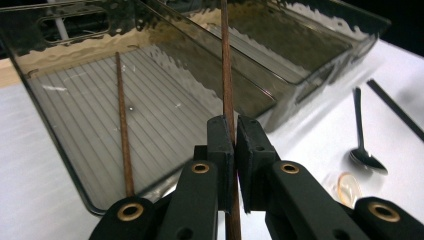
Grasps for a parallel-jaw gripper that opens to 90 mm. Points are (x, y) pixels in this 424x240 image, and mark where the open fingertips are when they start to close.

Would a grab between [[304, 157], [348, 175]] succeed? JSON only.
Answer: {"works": false, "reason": "misses"}

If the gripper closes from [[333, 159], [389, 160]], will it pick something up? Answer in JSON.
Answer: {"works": true}

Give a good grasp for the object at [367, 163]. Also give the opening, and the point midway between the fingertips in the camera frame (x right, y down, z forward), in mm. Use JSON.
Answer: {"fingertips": [[333, 158], [392, 168]], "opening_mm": 70, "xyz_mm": [173, 50, 244]}

